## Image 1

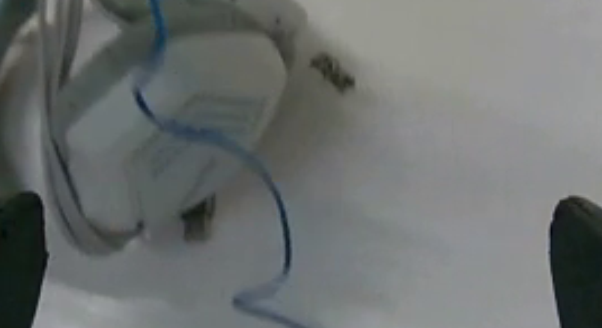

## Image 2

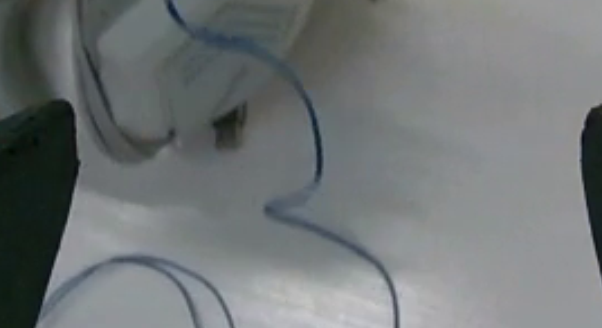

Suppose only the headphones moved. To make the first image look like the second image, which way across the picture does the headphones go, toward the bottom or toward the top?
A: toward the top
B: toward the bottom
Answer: A: toward the top
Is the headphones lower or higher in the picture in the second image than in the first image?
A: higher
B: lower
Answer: A: higher
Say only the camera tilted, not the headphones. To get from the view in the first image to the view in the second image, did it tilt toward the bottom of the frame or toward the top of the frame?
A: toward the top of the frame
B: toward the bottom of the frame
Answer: B: toward the bottom of the frame
